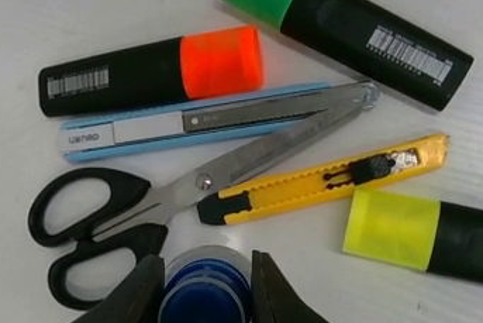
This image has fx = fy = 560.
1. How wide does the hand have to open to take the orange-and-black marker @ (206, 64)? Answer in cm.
2.5 cm
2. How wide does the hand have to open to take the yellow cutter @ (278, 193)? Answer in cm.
1.4 cm
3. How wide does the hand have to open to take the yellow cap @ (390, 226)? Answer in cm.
3.1 cm
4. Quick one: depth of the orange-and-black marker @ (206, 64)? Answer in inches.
9.1 in
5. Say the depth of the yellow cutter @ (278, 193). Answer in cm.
23.0 cm
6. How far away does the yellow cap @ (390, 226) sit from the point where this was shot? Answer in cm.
20.8 cm
